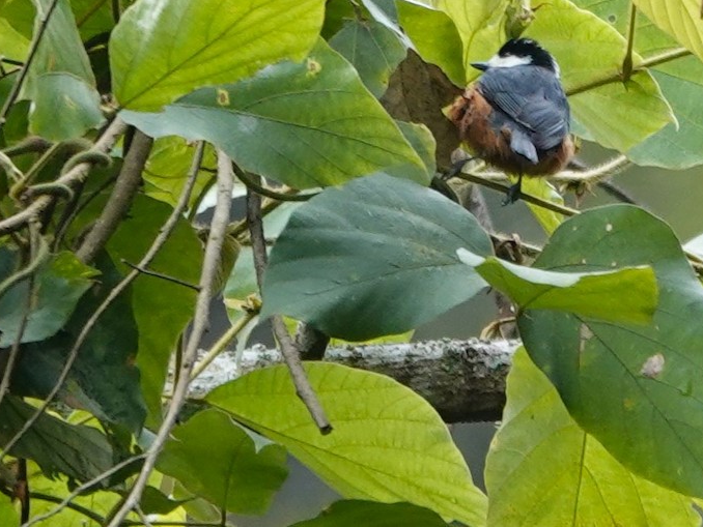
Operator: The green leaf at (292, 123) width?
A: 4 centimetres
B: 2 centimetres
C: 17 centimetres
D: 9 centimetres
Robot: D
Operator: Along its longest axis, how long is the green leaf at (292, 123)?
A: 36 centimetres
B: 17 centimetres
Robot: B
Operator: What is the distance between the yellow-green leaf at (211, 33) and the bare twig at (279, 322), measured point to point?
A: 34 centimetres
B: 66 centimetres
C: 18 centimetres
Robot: C
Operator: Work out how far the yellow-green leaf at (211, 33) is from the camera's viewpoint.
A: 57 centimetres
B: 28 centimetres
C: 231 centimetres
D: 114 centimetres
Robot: D
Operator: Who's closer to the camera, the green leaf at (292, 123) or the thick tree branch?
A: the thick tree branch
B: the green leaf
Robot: B
